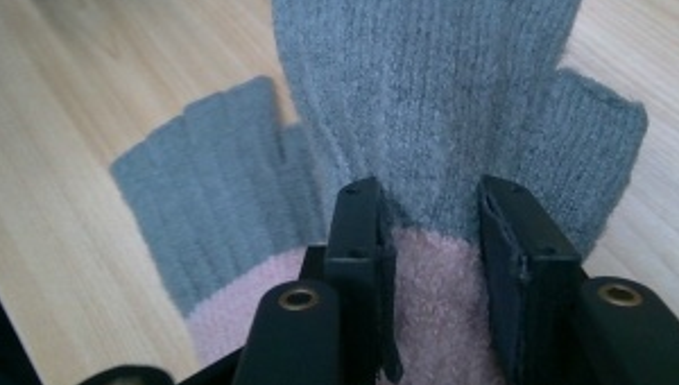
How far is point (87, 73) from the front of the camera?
11.58 inches

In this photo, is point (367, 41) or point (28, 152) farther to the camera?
point (28, 152)

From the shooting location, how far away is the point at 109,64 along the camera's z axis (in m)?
0.292

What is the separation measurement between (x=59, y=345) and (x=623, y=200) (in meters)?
0.271

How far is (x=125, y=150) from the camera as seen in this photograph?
272 millimetres

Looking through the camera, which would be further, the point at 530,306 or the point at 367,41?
the point at 367,41

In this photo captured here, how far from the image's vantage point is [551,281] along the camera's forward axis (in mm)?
71

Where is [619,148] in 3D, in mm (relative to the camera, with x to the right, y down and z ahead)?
(84, -13, 139)

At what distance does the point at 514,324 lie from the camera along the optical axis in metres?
0.075

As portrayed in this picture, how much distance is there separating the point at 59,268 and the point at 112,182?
5.0 centimetres

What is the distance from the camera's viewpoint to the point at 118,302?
0.820ft

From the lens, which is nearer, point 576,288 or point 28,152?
point 576,288

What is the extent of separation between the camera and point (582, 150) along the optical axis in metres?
0.135

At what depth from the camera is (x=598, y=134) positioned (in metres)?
0.138

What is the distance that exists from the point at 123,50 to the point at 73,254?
117 mm

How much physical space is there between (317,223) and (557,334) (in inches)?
6.04

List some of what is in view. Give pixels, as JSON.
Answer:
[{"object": "grey fingerless glove", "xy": [442, 57]}]

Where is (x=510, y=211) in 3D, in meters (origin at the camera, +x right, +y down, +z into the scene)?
(0.031, 0.003, 0.085)
